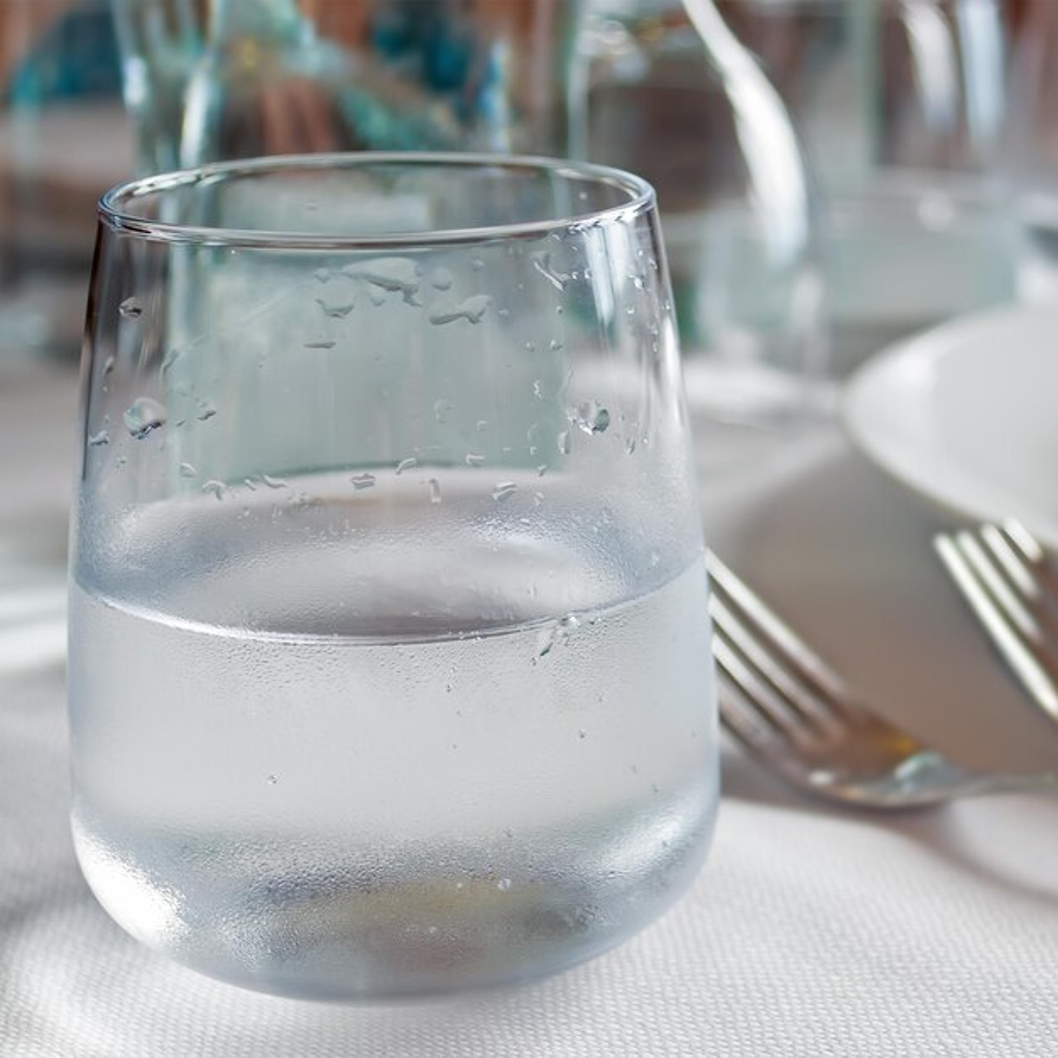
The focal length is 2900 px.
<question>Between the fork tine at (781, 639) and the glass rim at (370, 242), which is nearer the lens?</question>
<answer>glass rim</answer>
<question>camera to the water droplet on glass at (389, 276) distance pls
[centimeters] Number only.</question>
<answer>35.9</answer>
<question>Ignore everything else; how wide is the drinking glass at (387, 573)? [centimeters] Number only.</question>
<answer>8.0</answer>
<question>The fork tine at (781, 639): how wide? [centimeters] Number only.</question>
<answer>0.4</answer>
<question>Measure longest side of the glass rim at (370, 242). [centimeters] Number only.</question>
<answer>7.3</answer>
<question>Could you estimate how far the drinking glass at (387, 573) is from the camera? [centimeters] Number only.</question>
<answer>38.1</answer>
